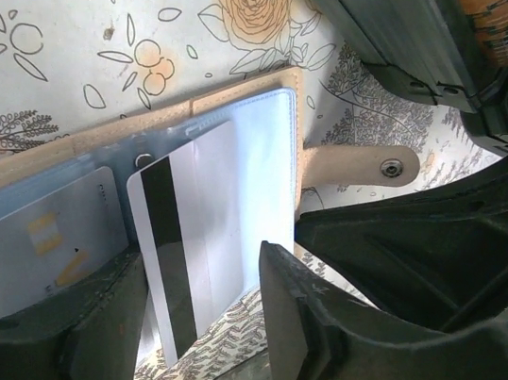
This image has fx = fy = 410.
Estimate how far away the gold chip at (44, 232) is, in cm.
12.1
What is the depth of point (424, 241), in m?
0.174
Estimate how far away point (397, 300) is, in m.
0.187
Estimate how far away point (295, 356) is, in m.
0.082
